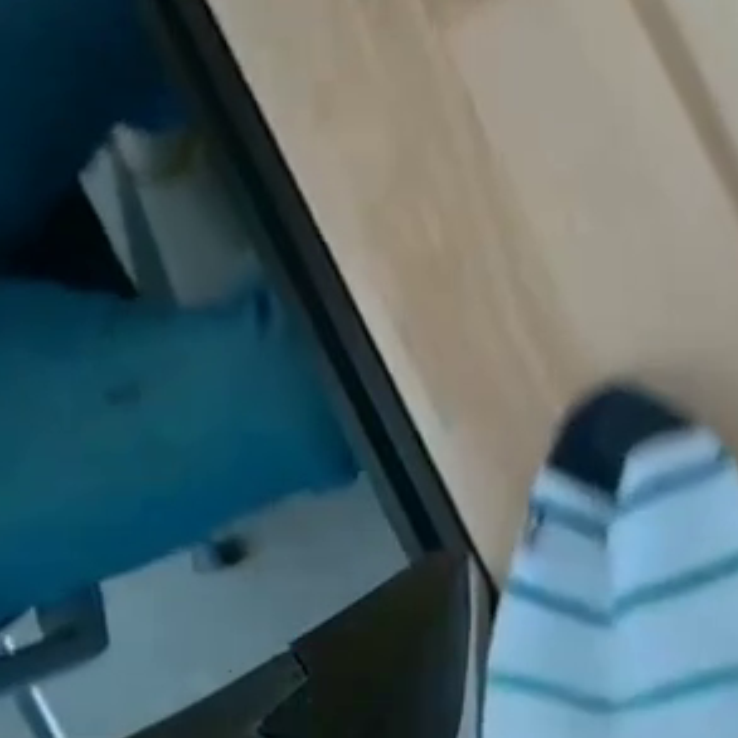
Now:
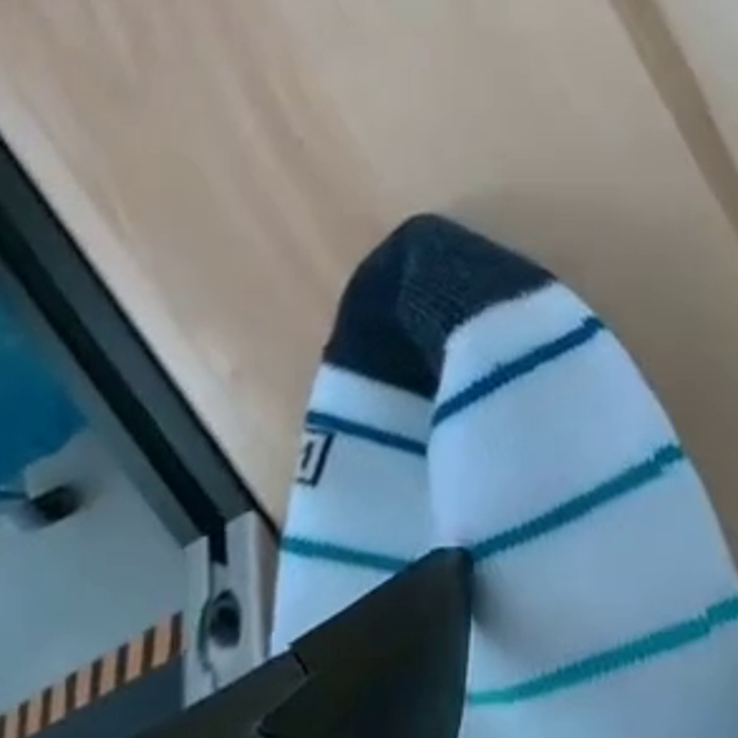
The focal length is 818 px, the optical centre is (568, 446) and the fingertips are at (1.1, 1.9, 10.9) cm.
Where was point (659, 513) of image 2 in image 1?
out of view
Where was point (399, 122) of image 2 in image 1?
[606, 309]
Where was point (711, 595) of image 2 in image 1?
out of view
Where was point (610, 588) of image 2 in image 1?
[722, 629]
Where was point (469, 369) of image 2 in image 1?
[639, 479]
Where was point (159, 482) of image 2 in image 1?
[409, 519]
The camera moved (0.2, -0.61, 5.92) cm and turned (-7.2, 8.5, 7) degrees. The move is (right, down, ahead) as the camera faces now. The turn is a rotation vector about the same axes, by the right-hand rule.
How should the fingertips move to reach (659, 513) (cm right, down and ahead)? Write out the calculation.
Match in image 1: out of view, so can't triangulate
Depth ≈ 10.8 cm
Right of the camera = (x − centre x) × depth / focal length = (659 − 568) × 10.8 / 818 = 1.2 cm
Down from the camera = (y − centre y) × depth / focal length = (513 − 446) × 10.8 / 818 = 0.9 cm
From the fingertips = (right, down, depth) − fingertips = (1.2, 0.9, 10.8) − (1.1, 1.9, 10.9) = (0.1, -1.0, -0.1) cm
If I closed now, would that point be between the fingertips? yes
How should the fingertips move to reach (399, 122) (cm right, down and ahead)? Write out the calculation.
Match in image 1: (606, 309)
Lens distortion: small
Corrected for the turn = (606, 309) rotated by (7.2, -8.5, -7) degrees = (460, 203)
Shift in y = 203 − 122 = 81 px
Pixels from centre = 203 − 446 = -243 px
Depth = (focal length × move down − pixels from centre × move ahead) / shift = (818 × (-0.61) − (-243) × 5.92) / 81 = (-498.98 − (-1438.56)) / 81 = 939.58 / 81 = 11.6 cm
Right of the camera = (x − centre x) × depth / focal length = (399 − 568) × 11.6 / 818 = -2.4 cm
Down from the camera = (y − centre y) × depth / focal length = (122 − 446) × 11.6 / 818 = -4.6 cm
From the fingertips = (right, down, depth) − fingertips = (-2.4, -4.6, 11.6) − (1.1, 1.9, 10.9) = (-3.5, -6.5, 0.7) cm
If I closed now, would that point be between the fingertips? no
